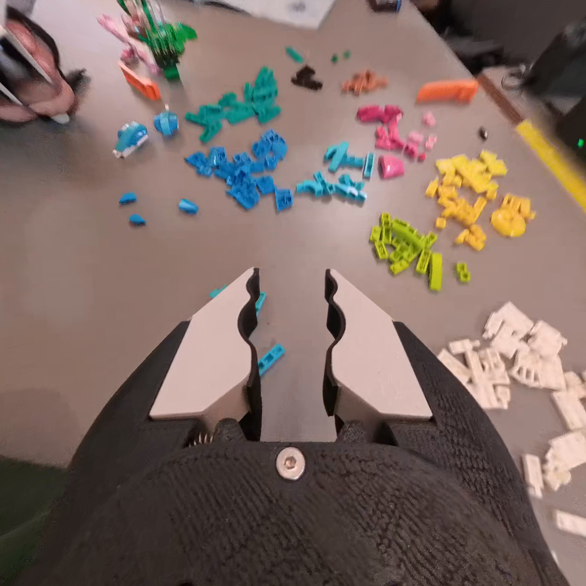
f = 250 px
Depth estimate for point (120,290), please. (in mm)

about 203 mm

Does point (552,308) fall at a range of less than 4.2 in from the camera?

no

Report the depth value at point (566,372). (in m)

about 0.185 m

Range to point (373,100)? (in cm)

about 30.5 cm

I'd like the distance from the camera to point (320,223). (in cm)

about 23.4 cm

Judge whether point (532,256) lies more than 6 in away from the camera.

yes

